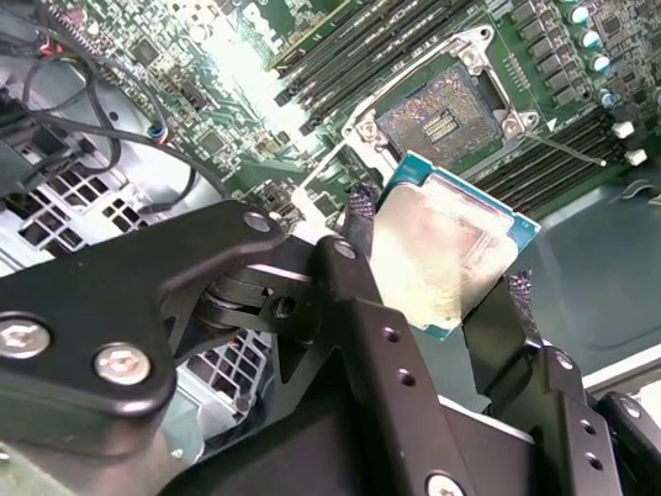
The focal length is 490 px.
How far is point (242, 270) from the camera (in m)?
0.100
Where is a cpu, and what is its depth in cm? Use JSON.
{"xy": [448, 247], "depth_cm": 14.0}
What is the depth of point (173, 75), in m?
0.281
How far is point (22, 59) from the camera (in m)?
0.267
